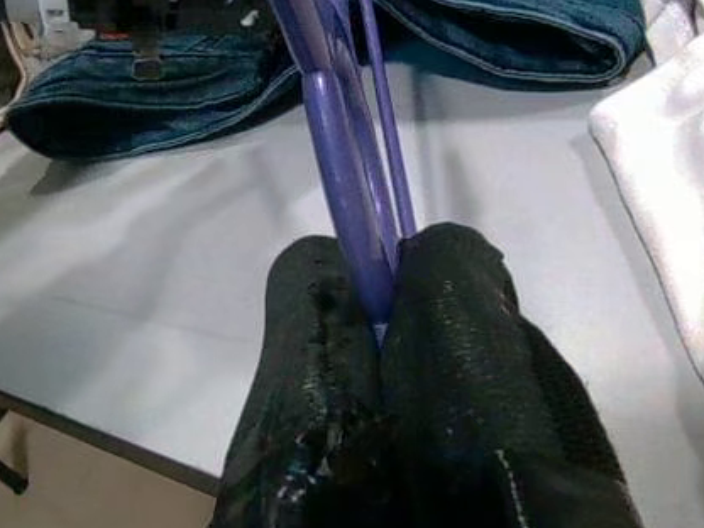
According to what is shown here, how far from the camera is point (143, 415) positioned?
0.706ft

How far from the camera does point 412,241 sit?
0.085m

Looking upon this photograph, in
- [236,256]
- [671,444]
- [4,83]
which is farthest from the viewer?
[4,83]

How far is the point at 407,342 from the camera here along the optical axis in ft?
0.232

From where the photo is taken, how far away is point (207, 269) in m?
0.261

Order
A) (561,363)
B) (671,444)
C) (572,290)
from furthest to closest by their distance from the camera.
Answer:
(572,290) > (671,444) > (561,363)

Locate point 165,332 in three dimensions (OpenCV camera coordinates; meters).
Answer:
(-0.065, 0.024, 0.241)

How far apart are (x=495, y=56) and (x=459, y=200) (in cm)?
6.7

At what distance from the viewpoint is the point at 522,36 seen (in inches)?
10.59

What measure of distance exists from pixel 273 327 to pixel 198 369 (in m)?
0.159

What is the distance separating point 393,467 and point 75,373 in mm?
197

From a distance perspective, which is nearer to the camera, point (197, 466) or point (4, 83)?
point (197, 466)

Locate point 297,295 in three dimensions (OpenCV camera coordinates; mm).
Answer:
(-6, 3, 77)

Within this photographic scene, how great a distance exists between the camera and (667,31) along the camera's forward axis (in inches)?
9.20

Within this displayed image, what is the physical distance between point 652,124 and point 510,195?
0.177 feet

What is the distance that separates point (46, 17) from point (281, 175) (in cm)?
11.0

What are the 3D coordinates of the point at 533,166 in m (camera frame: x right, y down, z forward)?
(0.068, -0.036, 0.254)

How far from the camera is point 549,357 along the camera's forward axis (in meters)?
0.067

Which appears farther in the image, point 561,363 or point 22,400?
point 22,400

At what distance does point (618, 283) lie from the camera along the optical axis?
0.203 metres

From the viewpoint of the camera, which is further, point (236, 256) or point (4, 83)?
point (4, 83)

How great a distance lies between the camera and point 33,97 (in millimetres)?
327

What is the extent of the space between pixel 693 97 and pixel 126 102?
24.6 cm
